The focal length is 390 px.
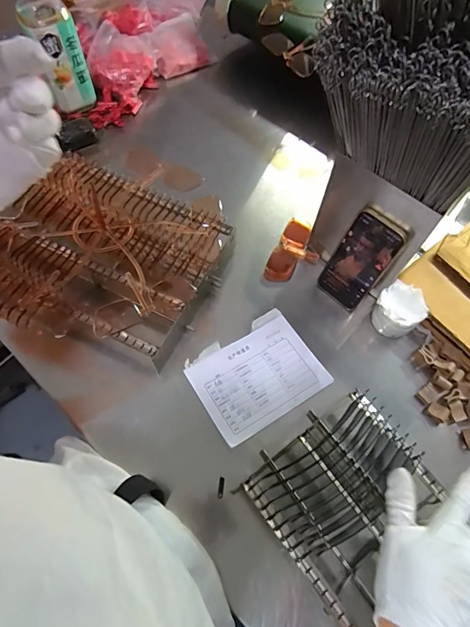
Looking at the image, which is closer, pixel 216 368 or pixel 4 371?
pixel 216 368

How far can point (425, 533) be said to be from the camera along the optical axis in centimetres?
32.0

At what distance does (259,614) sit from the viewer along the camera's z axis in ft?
1.526

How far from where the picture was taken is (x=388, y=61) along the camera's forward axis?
1.223 ft

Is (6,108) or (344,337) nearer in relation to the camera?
(6,108)

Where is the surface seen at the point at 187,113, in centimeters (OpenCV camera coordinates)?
(-11.3, -47.1, 91.2)

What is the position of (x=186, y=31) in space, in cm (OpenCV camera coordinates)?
(-11.5, -66.3, 91.0)

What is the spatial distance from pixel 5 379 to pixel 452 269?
120.3cm

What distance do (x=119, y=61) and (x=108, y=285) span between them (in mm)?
517

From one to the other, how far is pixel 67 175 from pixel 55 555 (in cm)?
50.9

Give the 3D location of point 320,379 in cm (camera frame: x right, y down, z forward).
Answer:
(12.3, 9.4, 55.3)

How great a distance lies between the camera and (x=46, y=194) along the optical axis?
0.561 m

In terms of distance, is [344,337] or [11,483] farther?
[344,337]

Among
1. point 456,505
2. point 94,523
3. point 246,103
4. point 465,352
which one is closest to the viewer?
point 94,523

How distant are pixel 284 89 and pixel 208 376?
774mm

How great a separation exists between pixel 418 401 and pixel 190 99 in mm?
812

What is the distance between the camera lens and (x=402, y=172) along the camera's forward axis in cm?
44.6

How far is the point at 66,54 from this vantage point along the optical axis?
0.685 metres

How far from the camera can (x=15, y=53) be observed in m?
0.267

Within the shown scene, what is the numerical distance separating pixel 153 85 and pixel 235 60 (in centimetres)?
25.2

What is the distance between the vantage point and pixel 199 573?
1.346 feet

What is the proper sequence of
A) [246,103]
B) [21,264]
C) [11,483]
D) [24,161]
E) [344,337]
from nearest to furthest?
[11,483] → [24,161] → [21,264] → [344,337] → [246,103]

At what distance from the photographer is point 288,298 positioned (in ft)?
2.200
